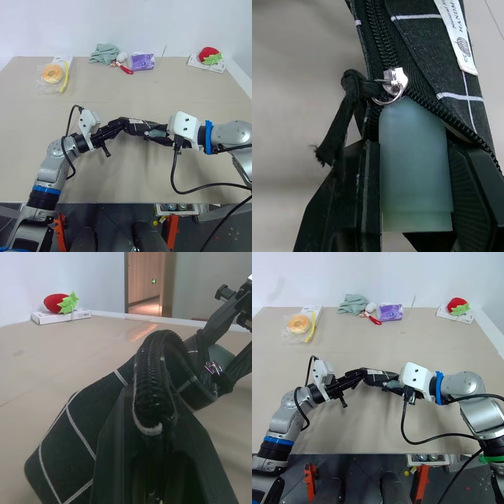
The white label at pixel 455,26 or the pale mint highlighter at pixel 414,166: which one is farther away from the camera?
the white label
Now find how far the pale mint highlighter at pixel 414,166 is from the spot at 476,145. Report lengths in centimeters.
about 2.0 centimeters
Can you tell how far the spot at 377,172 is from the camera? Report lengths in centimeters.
about 7.2 centimeters
